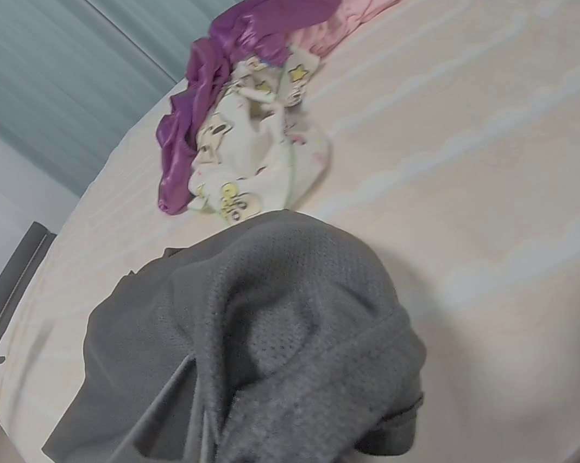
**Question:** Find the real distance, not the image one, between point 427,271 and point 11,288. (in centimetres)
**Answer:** 256.3

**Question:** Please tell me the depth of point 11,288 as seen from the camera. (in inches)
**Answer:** 57.5

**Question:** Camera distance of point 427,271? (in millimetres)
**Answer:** 127

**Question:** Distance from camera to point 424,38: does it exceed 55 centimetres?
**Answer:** no

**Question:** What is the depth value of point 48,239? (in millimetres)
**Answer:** 1824

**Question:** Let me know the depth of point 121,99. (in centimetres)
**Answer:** 149.0

